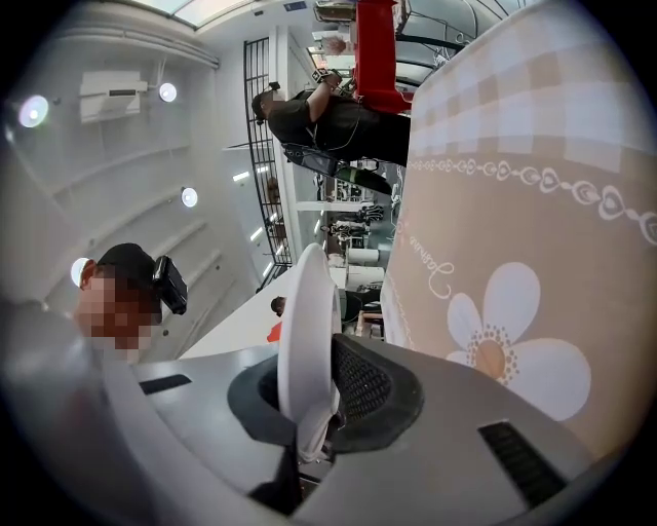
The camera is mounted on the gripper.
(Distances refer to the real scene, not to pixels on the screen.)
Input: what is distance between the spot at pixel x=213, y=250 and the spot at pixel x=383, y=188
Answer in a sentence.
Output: The distance of the spot at pixel x=213, y=250 from the spot at pixel x=383, y=188 is about 6.769 m.
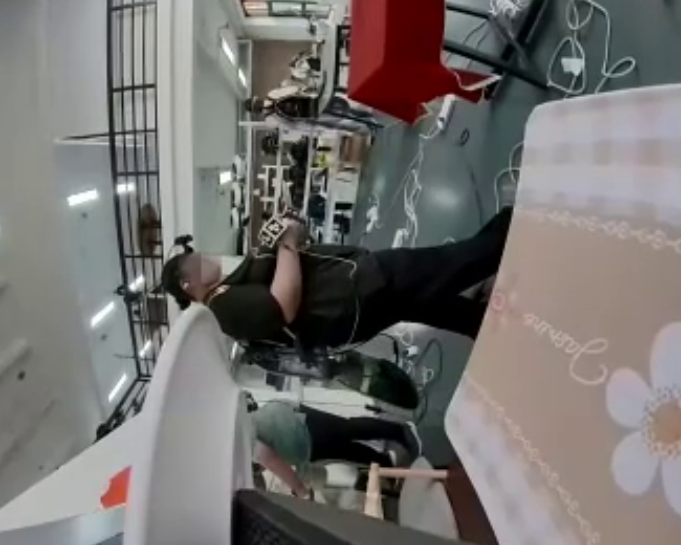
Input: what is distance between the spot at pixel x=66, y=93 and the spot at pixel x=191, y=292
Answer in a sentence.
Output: The distance of the spot at pixel x=66, y=93 from the spot at pixel x=191, y=292 is about 5.040 m.
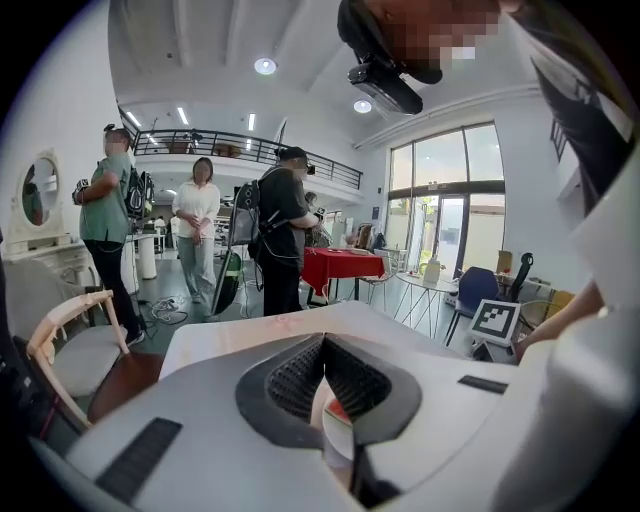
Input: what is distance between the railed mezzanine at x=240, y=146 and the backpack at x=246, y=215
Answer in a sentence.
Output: The distance of the railed mezzanine at x=240, y=146 from the backpack at x=246, y=215 is about 4.646 m.
